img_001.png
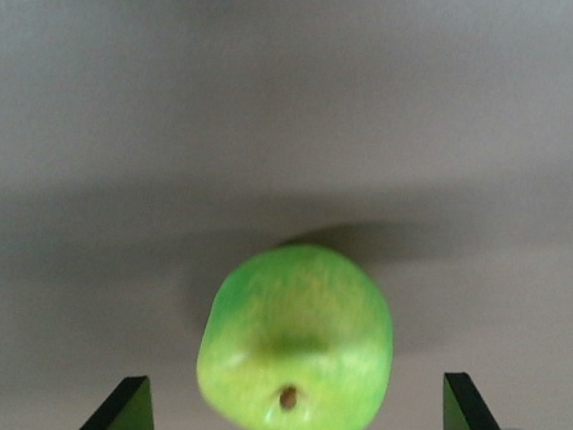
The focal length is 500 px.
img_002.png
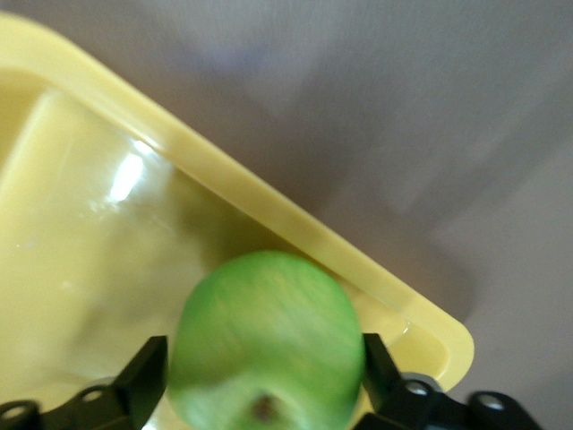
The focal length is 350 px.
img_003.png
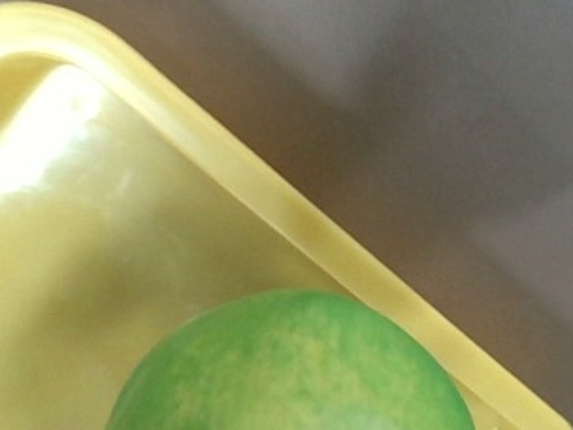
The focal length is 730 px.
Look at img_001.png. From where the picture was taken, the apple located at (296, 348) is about one hundred eighty-one millimetres away.
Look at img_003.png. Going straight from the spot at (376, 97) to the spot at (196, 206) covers sixty-eight millimetres.
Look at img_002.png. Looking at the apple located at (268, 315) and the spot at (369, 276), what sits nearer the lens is the apple located at (268, 315).
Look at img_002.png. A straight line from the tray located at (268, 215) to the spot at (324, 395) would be sixty-four millimetres long.
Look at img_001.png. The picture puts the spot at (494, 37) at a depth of one hundred seventy-five millimetres.
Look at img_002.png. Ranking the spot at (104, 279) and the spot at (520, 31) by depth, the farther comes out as the spot at (104, 279).
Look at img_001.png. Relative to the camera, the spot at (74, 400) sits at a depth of two hundred ninety-eight millimetres.
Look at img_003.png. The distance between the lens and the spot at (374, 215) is two hundred forty-two millimetres.
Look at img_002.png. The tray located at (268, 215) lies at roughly one hundred twenty-six millimetres from the camera.
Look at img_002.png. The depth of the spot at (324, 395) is one hundred fourteen millimetres.
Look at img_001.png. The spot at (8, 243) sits two hundred forty-eight millimetres from the camera.
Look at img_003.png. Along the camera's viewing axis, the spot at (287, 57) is two hundred eighteen millimetres out.
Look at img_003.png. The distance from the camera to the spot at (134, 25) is two hundred seventeen millimetres.
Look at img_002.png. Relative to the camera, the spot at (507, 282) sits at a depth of one hundred ninety-two millimetres.
